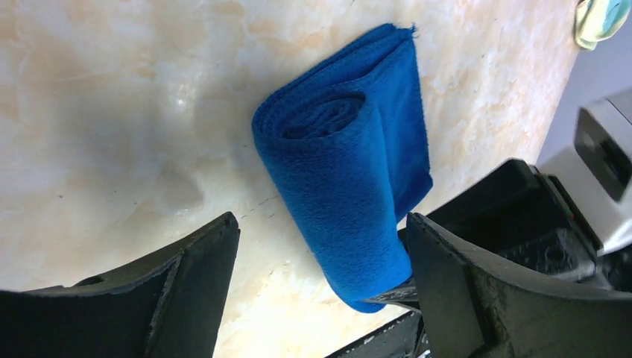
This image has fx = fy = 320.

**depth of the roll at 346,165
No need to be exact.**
16 cm

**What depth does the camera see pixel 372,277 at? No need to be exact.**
19 cm

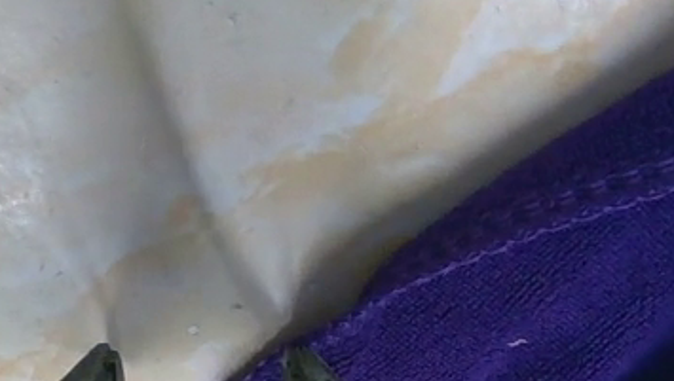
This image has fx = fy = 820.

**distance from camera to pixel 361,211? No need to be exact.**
14 cm

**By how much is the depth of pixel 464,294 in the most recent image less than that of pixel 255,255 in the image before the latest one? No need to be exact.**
5 cm

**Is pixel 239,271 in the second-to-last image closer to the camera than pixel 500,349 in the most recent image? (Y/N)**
N

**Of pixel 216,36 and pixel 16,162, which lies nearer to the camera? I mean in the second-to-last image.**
Pixel 16,162

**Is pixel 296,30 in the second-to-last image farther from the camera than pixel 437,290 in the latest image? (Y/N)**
Y

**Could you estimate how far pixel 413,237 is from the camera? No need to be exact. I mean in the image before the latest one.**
14 cm

